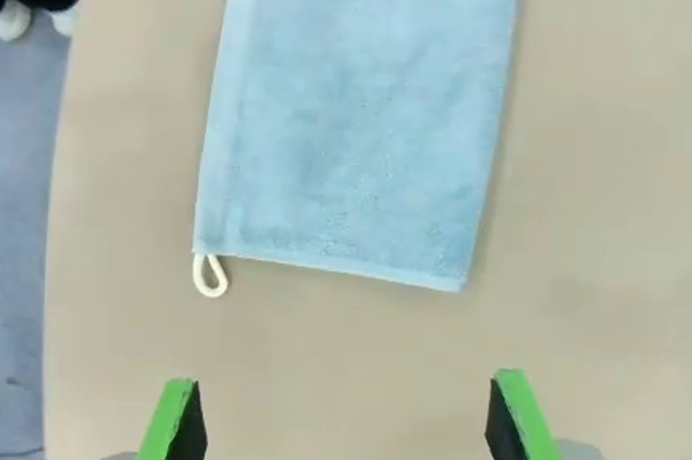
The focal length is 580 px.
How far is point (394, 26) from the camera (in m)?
0.335
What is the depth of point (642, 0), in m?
0.321
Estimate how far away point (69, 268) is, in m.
0.365
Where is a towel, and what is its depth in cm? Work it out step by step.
Pixel: (367, 37)
Opposite edges: (219, 50), (504, 89)
Span in the image = √((504 - 219)² + (89 - 50)²) = 288 px
True span ≈ 17.8 cm
Distance from the camera = focal length · true span / span in the image = 580 · 17.8 / 288 = 35.8 cm
